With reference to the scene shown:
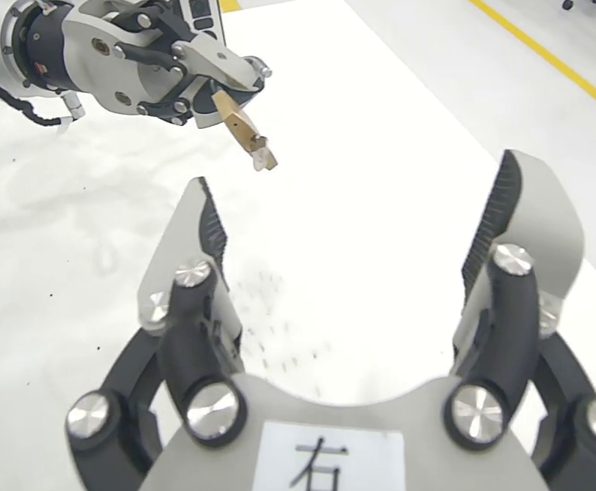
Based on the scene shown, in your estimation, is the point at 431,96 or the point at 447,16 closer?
the point at 431,96

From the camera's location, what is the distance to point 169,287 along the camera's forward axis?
0.302 feet

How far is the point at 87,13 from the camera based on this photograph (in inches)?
7.92

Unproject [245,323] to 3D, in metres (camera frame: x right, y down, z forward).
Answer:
(-0.043, 0.067, 0.344)

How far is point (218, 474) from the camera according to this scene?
58mm

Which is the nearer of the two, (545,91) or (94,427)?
(94,427)

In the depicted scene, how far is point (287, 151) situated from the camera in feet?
1.408

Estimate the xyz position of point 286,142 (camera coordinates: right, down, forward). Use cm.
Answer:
(-1.1, -12.8, 43.6)

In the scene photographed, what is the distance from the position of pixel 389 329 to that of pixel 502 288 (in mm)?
279

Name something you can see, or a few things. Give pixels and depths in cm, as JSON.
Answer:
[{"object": "small brass-coloured block", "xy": [239, 125], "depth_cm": 20.3}]

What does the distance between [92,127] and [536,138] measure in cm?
167.1

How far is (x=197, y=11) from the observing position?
0.270m

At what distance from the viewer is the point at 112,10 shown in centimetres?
21.2

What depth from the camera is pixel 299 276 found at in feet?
1.186

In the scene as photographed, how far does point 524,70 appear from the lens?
163.4 cm

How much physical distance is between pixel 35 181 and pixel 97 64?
10.47 inches

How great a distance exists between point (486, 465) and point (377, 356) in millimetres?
286

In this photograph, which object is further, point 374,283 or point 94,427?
point 374,283
